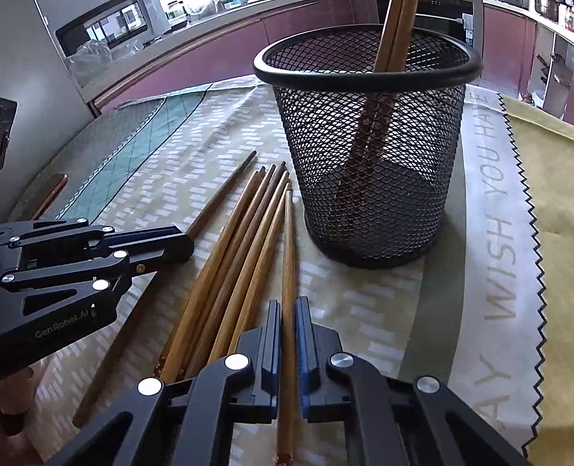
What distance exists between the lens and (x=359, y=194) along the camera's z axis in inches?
4.11

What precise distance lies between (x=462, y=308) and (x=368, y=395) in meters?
0.08

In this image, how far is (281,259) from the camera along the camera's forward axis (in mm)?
152

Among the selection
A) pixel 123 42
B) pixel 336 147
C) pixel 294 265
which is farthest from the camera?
pixel 123 42

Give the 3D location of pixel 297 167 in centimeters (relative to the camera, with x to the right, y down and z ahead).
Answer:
(0.5, -2.9, 12.3)

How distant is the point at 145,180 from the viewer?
0.796 feet

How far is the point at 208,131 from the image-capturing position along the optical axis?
10.35 inches

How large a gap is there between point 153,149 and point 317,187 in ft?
0.80

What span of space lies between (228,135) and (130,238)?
0.15 meters

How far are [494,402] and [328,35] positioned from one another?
0.19 metres

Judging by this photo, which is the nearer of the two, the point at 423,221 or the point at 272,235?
the point at 423,221

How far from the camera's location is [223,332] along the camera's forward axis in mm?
125

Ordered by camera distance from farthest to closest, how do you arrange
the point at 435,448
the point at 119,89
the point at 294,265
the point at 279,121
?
the point at 119,89 → the point at 279,121 → the point at 294,265 → the point at 435,448

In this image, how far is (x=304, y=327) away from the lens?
0.10m

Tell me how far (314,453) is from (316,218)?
0.11 meters

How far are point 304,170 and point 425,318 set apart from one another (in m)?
0.09

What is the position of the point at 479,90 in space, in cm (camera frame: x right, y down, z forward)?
(19.5, -14.6, 20.6)

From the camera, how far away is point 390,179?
0.309ft

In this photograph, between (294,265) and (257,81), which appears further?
(257,81)

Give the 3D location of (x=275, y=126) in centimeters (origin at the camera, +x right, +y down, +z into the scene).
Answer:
(-1.0, -9.8, 24.5)

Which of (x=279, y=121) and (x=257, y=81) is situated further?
(x=257, y=81)

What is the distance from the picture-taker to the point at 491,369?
87mm

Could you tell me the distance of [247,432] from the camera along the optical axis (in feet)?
0.32
